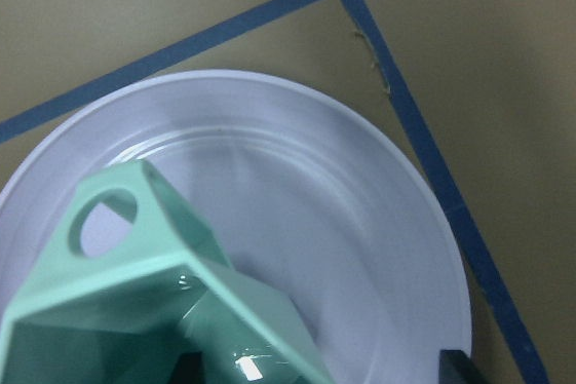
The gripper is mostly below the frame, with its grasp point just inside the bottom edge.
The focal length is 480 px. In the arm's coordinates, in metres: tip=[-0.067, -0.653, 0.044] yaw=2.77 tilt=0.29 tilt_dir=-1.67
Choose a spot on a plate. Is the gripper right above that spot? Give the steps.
Plate: at (315, 206)
Spot straight below the gripper: (320, 369)
Offset right in the picture ~ -0.001 m
Offset up in the picture ~ 0.060 m
Picture right, in the arm's axes = (cos(yaw), sin(yaw)) = (cos(2.77), sin(2.77)) = (-0.932, 0.363)
Picture up, in the arm's axes = (-sin(yaw), cos(yaw)) = (-0.363, -0.932)
Move = offset right * picture right + offset up * picture up = -0.001 * (-0.932, 0.363) + 0.060 * (-0.363, -0.932) = (-0.021, -0.056) m
New position = tip + move = (-0.067, -0.653) + (-0.021, -0.056) = (-0.088, -0.709) m
Length of the move = sqrt((-0.021)**2 + (-0.056)**2) = 0.060 m
Lined up (within 0.02 m)? 0.060 >= 0.02, so no
